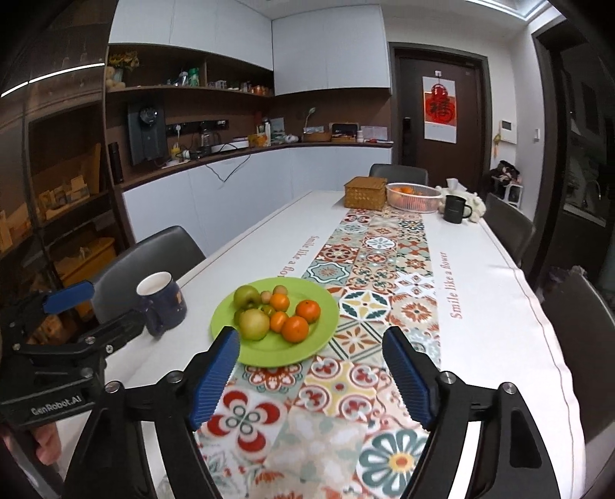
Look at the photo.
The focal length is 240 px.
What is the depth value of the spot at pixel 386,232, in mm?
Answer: 716 mm.
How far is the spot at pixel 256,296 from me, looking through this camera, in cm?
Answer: 40.9 cm.
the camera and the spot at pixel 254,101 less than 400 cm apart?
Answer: Yes.
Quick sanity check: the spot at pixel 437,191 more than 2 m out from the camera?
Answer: No.
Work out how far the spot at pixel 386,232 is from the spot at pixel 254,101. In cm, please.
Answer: 206.9 cm.
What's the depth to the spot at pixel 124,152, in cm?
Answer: 94.9 cm.
